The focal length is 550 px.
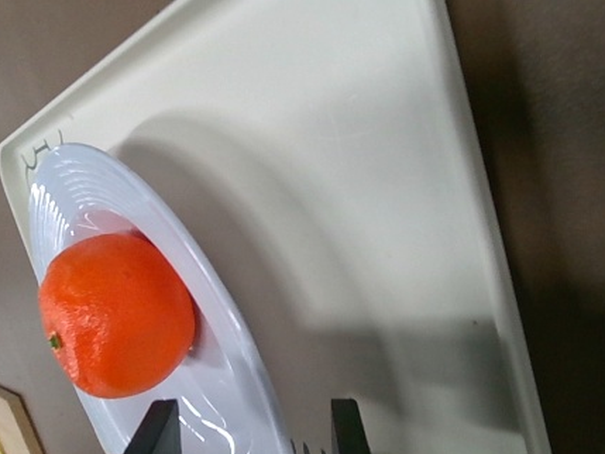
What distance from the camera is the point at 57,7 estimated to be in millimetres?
283

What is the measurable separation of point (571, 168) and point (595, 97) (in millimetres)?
16

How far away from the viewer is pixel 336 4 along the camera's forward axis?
150 mm

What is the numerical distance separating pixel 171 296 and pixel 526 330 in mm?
148

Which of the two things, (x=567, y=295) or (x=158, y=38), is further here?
(x=158, y=38)

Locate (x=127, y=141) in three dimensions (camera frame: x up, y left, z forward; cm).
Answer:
(4.1, 8.5, 26.3)

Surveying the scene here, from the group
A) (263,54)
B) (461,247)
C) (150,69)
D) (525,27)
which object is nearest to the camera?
(525,27)

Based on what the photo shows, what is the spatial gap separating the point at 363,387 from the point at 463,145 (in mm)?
99

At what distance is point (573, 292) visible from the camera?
0.432 feet

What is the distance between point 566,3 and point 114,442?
0.376 metres

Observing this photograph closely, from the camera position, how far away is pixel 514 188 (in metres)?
0.134

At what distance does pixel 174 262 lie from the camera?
203 millimetres

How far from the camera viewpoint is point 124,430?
0.356 meters

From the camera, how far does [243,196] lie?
0.210 m

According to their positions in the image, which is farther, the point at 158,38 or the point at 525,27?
the point at 158,38

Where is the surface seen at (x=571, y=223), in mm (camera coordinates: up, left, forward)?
(1, -62, 127)

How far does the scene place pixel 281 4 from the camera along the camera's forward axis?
165mm

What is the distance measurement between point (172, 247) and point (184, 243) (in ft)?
0.041

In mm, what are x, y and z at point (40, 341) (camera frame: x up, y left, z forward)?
(-117, 266, 545)

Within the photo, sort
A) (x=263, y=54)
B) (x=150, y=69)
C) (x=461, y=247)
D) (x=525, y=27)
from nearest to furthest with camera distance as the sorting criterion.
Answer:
(x=525, y=27)
(x=461, y=247)
(x=263, y=54)
(x=150, y=69)

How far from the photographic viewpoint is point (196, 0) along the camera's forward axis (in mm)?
179

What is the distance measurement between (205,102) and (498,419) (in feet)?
0.485

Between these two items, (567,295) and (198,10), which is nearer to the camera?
(567,295)
